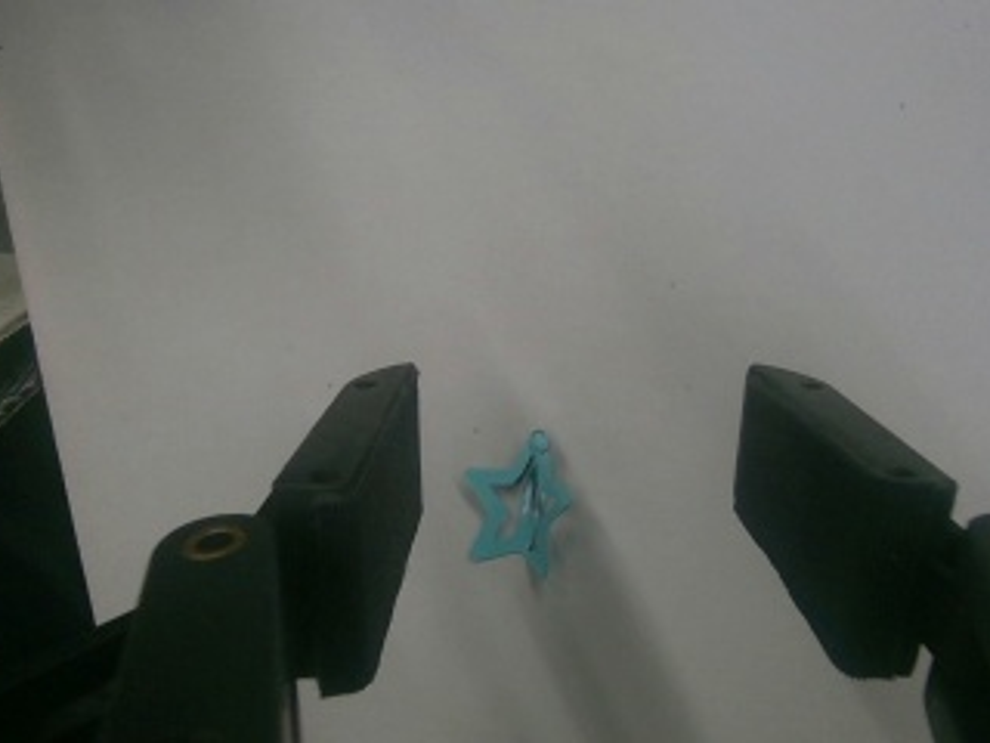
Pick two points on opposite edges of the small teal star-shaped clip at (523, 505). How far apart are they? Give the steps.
True span ≈ 2.0 cm
Edges: (480, 508), (569, 502)
Span in pixels = √((569 - 480)² + (508 - 502)²) = 89 px
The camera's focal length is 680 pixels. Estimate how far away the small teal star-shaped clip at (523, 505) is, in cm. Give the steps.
Depth = focal length × true span / span in pixels = 680 × 2.0 / 89 = 15.3 cm
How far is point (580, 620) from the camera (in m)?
0.139
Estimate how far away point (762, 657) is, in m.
0.135
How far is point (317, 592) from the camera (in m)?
0.067
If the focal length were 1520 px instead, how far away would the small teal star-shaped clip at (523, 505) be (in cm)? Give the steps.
Depth = focal length × true span / span in pixels = 1520 × 2.0 / 89 = 34.2 cm
